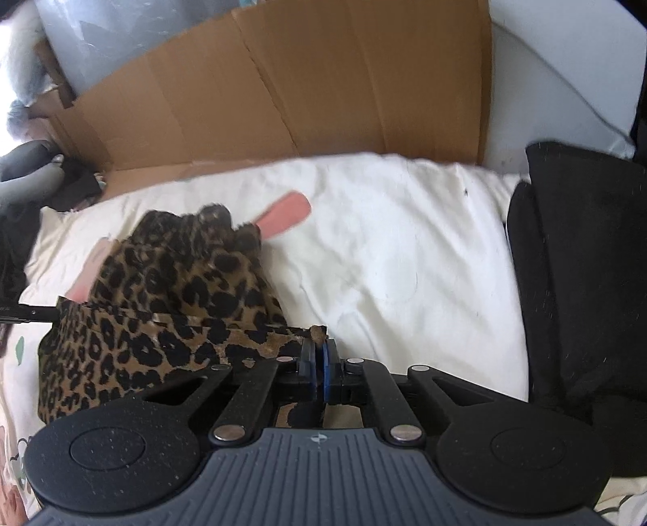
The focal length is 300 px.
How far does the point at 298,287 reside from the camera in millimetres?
243

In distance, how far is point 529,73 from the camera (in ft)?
0.635

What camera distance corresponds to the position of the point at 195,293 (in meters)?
0.225

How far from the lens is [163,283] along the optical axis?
0.223 metres

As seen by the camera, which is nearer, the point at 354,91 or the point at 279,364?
the point at 279,364

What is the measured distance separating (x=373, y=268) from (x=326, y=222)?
6.9 centimetres

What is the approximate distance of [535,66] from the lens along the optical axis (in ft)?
0.607

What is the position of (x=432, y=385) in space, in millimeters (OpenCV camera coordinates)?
(31, 31, 77)

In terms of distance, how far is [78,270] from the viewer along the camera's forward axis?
33.7cm

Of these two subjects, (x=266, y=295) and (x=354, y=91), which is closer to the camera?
(x=266, y=295)

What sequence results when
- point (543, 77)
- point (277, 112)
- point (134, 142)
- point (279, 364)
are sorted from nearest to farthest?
1. point (279, 364)
2. point (543, 77)
3. point (277, 112)
4. point (134, 142)

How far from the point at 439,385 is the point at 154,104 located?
534 mm

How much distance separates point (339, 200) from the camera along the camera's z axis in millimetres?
289

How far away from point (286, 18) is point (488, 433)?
1.064 feet

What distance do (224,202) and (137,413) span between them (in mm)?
314

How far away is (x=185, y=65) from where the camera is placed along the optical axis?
11.91 inches

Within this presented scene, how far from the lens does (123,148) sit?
1.637 feet

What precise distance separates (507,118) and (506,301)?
0.683ft

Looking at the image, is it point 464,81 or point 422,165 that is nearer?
point 464,81

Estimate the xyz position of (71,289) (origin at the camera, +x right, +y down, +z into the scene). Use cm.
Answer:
(-35.9, 1.9, 31.7)

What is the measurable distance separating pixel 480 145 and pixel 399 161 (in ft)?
0.342

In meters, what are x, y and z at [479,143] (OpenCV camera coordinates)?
(0.174, -0.148, 0.279)

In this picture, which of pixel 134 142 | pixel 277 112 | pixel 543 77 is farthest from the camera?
pixel 134 142
